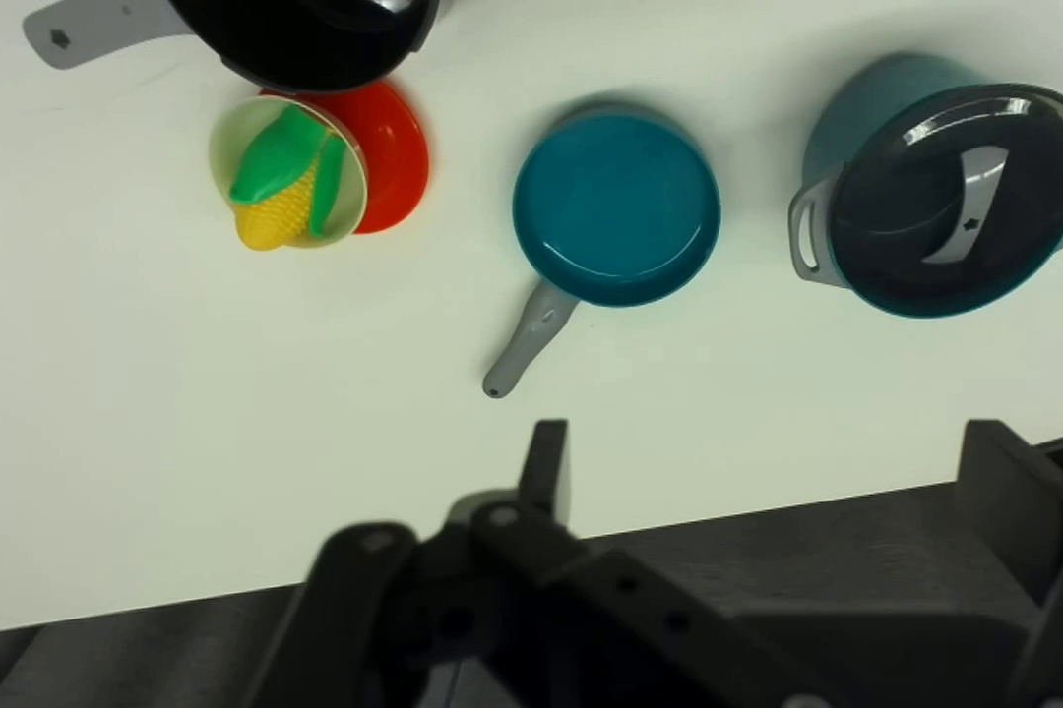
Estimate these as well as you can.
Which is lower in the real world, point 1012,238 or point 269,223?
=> point 269,223
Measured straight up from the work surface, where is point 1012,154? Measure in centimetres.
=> 10.2 cm
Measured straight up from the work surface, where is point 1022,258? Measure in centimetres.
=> 9.1 cm
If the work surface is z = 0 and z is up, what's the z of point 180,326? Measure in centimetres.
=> 0.0 cm
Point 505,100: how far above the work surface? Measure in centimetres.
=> 0.0 cm
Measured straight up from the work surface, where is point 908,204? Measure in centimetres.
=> 9.6 cm
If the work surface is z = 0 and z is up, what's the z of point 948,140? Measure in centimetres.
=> 10.7 cm
